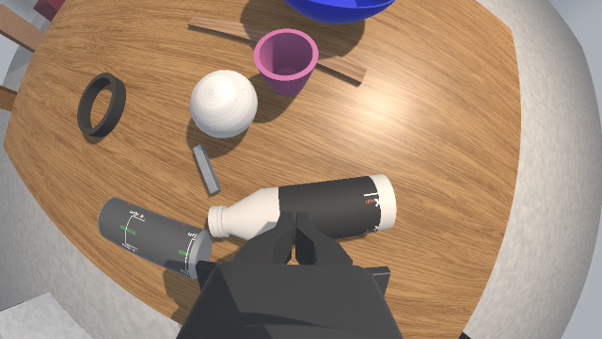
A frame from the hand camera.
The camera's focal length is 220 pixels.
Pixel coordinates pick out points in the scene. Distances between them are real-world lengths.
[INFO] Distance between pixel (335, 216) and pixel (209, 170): 5.2 inches
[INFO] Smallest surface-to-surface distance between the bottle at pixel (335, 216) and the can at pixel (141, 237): 0.4 inches
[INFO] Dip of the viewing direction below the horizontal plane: 86 degrees
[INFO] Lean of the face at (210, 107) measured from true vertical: 64 degrees
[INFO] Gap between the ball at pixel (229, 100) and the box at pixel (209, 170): 0.7 inches
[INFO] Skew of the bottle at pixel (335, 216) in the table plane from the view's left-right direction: 7 degrees
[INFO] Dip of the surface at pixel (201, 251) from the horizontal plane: 89 degrees
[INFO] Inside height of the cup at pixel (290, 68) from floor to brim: 2.2 inches
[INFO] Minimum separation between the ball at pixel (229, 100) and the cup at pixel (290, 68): 0.5 inches
